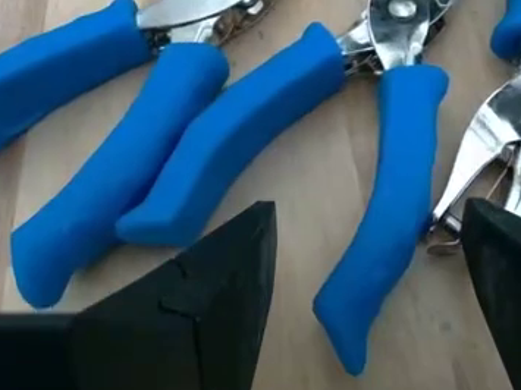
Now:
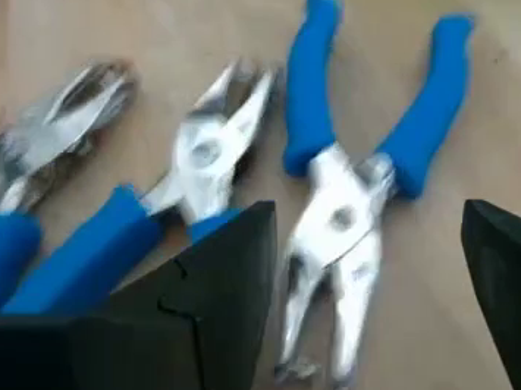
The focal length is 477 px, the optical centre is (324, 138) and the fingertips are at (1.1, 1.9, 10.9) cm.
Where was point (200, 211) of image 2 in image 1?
[388, 63]
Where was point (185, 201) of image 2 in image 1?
[374, 51]
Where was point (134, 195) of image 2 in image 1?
[324, 39]
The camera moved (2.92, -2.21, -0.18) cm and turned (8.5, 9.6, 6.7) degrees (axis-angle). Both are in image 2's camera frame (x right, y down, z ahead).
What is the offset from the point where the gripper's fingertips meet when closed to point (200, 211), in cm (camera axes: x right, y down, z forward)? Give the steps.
Same point in image 1: (388, 63)
Lens distortion: small
Without the rotation = (388, 63) rotated by (-8.5, -9.6, -6.7) degrees = (303, 132)
Disparity in x = 303 − 200 = 103 px
Pixels from centre = 303 − 324 = -21 px
Depth = (focal length × move right − pixels from centre × move ahead) ÷ disparity = (477 × 2.92 − (-21) × (-0.18)) ÷ 103 = (1392.84 − 3.78) ÷ 103 = 1389.06 ÷ 103 = 13.5 cm
Right of the camera = (x − centre x) × depth ÷ focal length = (200 − 324) × 13.5 ÷ 477 = -3.5 cm
Down from the camera = (y − centre y) × depth ÷ focal length = (211 − 138) × 13.5 ÷ 477 = 2.1 cm
From the fingertips = (right, down, depth) − fingertips = (-3.5, 2.1, 13.5) − (1.1, 1.9, 10.9) = (-4.6, 0.2, 2.6) cm
Is that point where the fingertips would close? no
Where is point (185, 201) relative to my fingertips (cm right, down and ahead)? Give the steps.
Same point in image 1: (374, 51)
Lens distortion: small
Without the rotation = (374, 51) rotated by (-8.5, -9.6, -6.7) degrees = (288, 122)
Disparity in x = 288 − 185 = 103 px
Pixels from centre = 288 − 324 = -36 px
Depth = (focal length × move right − pixels from centre × move ahead) ÷ disparity = (477 × 2.92 − (-36) × (-0.18)) ÷ 103 = (1392.84 − 6.48) ÷ 103 = 1386.36 ÷ 103 = 13.5 cm
Right of the camera = (x − centre x) × depth ÷ focal length = (185 − 324) × 13.5 ÷ 477 = -3.9 cm
Down from the camera = (y − centre y) × depth ÷ focal length = (201 − 138) × 13.5 ÷ 477 = 1.8 cm
From the fingertips = (right, down, depth) − fingertips = (-3.9, 1.8, 13.5) − (1.1, 1.9, 10.9) = (-5.0, -0.1, 2.6) cm
Is that point where the fingertips would close? no
